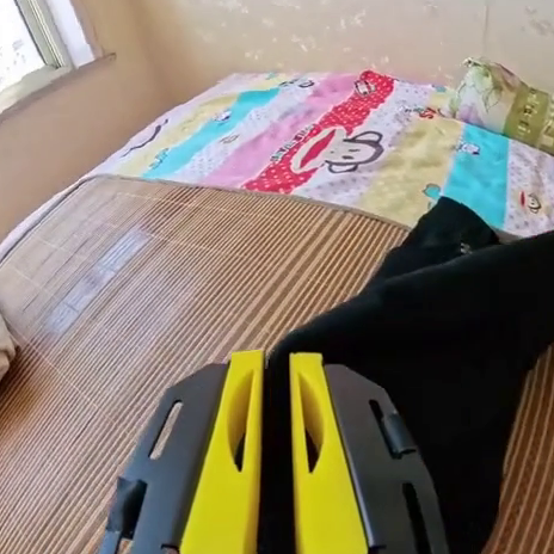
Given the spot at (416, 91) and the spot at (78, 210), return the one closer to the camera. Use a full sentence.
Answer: Of the spot at (78, 210) and the spot at (416, 91), the one nearer the lens is the spot at (78, 210).
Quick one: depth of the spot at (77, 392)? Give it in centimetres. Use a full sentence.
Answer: Along the camera's viewing axis, the spot at (77, 392) is 36.5 cm out.
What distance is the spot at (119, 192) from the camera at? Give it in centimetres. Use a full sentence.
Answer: The range from the camera to the spot at (119, 192) is 72.8 cm.
